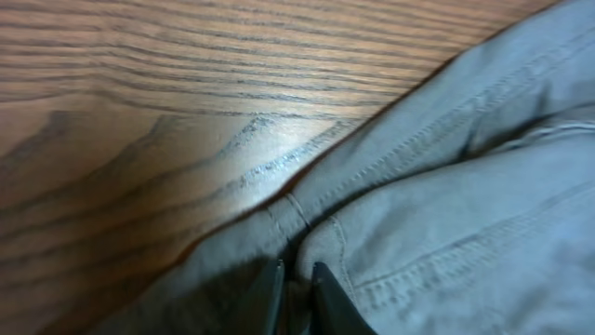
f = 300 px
**Question:** camera to pixel (254, 105) distance pls
**Answer:** Roughly 0.112m

**Question:** I'd like the distance from the camera to pixel (202, 254).
**Answer:** Roughly 0.101m

**Question:** Please estimate how far pixel (283, 82) lies from pixel (449, 13).
**Answer:** Roughly 0.090m

**Question:** In the actual world, pixel (110, 263) is how far from pixel (101, 47)?
**Answer:** Roughly 0.070m

**Question:** What is the direct line distance between pixel (513, 303) and pixel (202, 254)?
**Answer:** Roughly 0.141m

**Question:** If I'm looking through this camera, how far away is pixel (449, 13)?
**Answer:** Roughly 0.141m

**Question:** At what distance from the camera does pixel (101, 47) appear?
**Answer:** Roughly 0.098m

**Question:** Looking at this photo, what's the depth of pixel (283, 82)?
**Answer:** Roughly 0.115m

